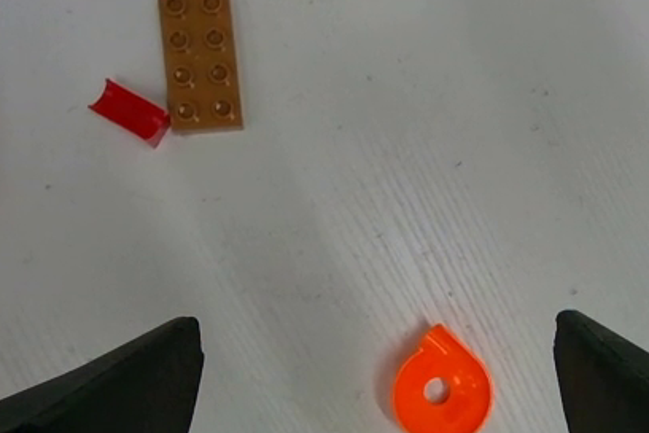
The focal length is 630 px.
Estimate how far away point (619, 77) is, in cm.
32.6
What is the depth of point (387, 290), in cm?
30.3
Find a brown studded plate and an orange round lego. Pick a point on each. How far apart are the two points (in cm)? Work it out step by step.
Brown studded plate: pixel (199, 53), depth ≈ 28.3 cm
Orange round lego: pixel (444, 386), depth ≈ 29.6 cm
Offset in the image plane ≈ 18.9 cm
Depth offset = 29.6 - 28.3 = 1.3 cm
Total distance = √(offset in the image plane² + depth offset²) = √(18.9² + 1.3²) = 18.9 cm
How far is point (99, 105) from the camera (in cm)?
27.6
